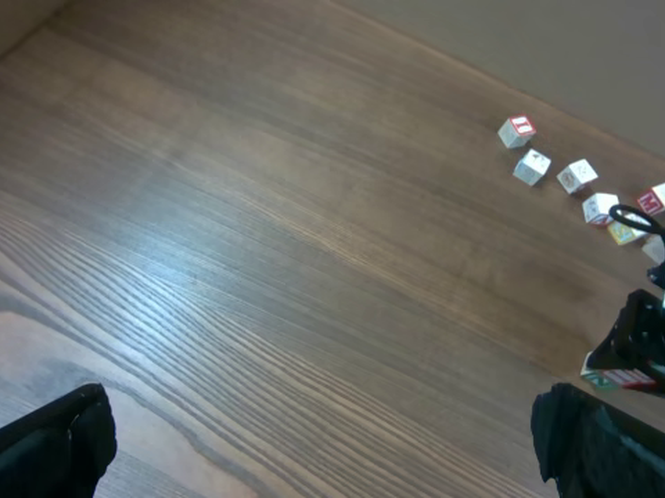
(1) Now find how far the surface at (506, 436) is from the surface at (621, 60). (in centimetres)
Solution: 49.6 centimetres.
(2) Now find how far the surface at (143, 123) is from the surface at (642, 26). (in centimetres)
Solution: 62.0 centimetres.
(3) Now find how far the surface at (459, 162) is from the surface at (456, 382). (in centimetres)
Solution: 28.8 centimetres.
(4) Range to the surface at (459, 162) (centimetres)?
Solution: 60.1 centimetres.
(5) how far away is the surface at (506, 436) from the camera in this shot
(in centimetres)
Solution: 46.2 centimetres.
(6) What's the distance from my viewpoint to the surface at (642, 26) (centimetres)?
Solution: 53.9 centimetres.
